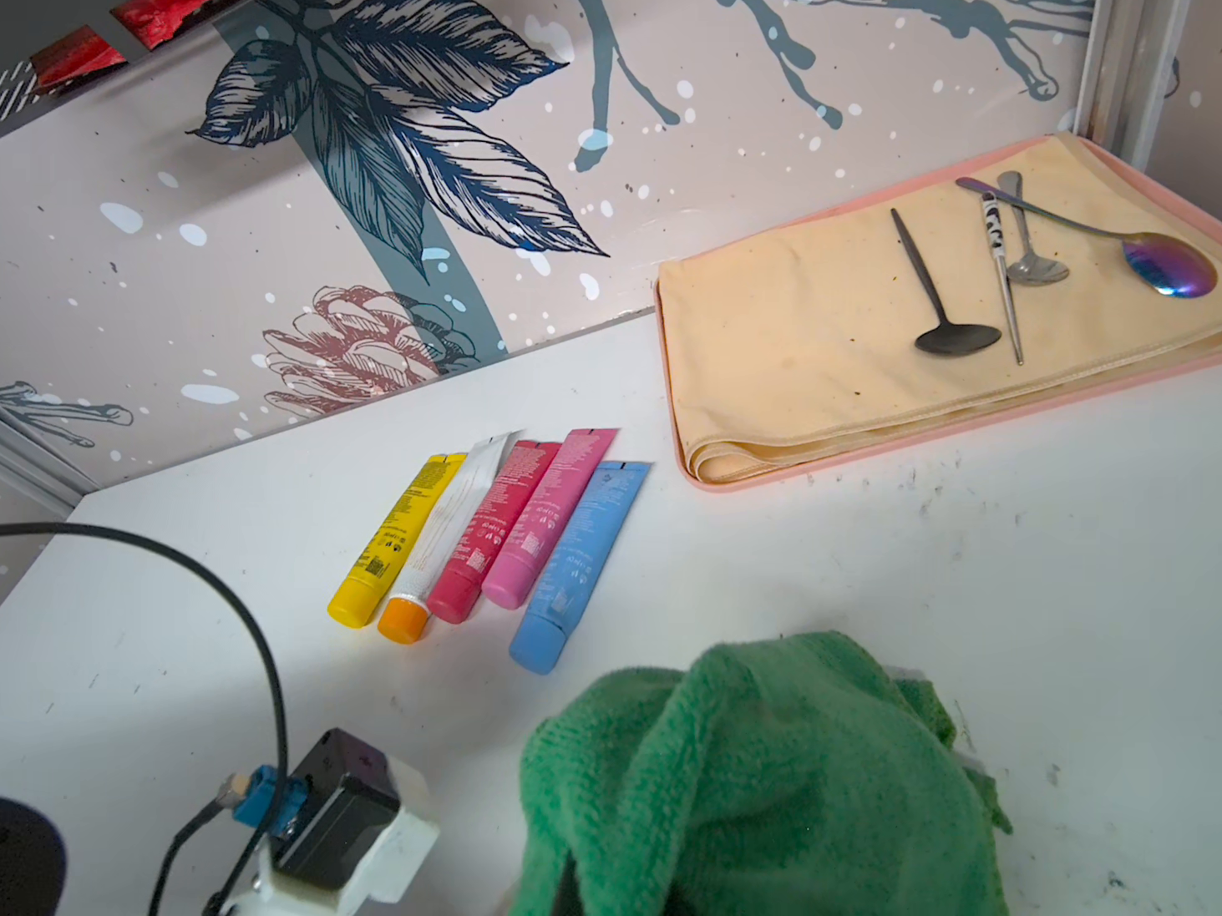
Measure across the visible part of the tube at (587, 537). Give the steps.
Physical size ≈ 14.3 cm
Edge pixels: (527, 669), (621, 464)
Size in pixels = √((621 - 527)² + (669 - 464)²) = 226 px
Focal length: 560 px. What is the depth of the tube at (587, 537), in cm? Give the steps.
Depth = focal length × physical size / size in pixels = 560 × 14.3 / 226 = 35.4 cm
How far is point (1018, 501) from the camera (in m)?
0.306
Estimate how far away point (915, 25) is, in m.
0.455
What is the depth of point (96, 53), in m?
0.299
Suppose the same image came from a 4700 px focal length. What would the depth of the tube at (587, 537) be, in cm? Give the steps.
Depth = focal length × physical size / size in pixels = 4700 × 14.3 / 226 = 297.4 cm
